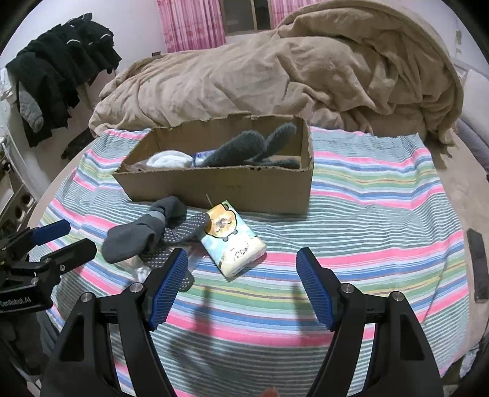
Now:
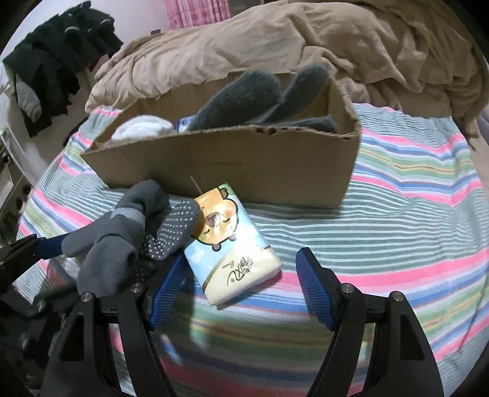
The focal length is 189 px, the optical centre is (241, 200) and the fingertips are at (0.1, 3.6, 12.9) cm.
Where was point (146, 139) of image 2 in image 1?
[178, 169]
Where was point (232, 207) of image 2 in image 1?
[232, 215]
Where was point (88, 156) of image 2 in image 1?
[120, 175]
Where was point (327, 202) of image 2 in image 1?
[295, 210]
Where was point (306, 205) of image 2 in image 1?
[282, 213]
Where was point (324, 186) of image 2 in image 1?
[292, 200]
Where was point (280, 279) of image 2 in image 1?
[266, 257]
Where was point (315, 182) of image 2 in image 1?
[286, 197]
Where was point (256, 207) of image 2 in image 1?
[249, 214]
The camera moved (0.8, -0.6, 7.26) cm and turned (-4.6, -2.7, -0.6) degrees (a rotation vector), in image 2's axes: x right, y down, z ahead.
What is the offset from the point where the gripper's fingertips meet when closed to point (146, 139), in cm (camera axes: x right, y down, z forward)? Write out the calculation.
Same point in image 1: (178, 169)
Lens distortion: too large to triangulate
Estimated depth ~ 11.0 cm
Right of the camera ~ -6.4 cm
Down from the camera ~ -4.1 cm
Offset = (right, down, depth) - fingertips = (-6.4, -4.1, 11.0) - (0.1, 3.6, 12.9) = (-6.5, -7.7, -1.9) cm
If I closed now, would that point be between the fingertips? no
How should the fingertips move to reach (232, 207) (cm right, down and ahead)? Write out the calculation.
Same point in image 1: (232, 215)
Lens distortion: small
With the camera's turn undone = (232, 215) rotated by (4.6, 2.7, 0.6) degrees = (241, 200)
Parallax in x = 241 - 232 = 9 px, too small to triangulate
Estimated depth ~ 11.0 cm
Right of the camera = (x - centre x) * depth / focal length = (232 - 241) * 11.0 / 189 = -0.5 cm
Down from the camera = (y - centre y) * depth / focal length = (207 - 200) * 11.0 / 189 = 0.4 cm
Offset = (right, down, depth) - fingertips = (-0.5, 0.4, 11.0) - (0.1, 3.6, 12.9) = (-0.6, -3.2, -1.9) cm
If I closed now, would that point be between the fingertips? no
